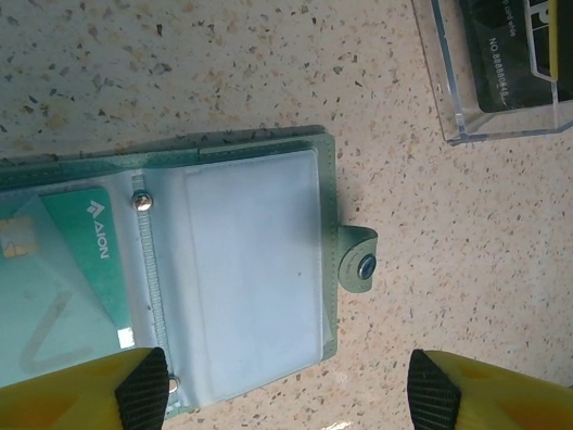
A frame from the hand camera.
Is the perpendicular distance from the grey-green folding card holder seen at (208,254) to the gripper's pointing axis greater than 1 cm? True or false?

True.

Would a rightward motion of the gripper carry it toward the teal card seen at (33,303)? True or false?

False.

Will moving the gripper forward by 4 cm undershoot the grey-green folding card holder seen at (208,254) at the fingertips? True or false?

True.

